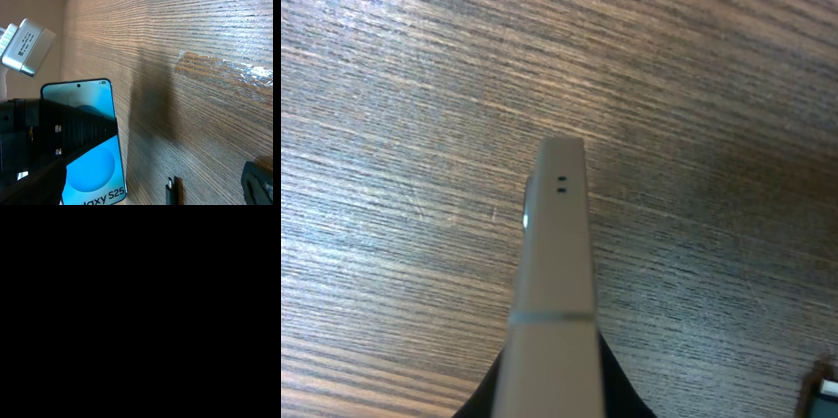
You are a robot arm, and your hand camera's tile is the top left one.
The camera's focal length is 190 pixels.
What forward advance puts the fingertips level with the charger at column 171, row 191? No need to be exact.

Around 3 cm forward.

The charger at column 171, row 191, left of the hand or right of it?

It's right for the charger at column 171, row 191.

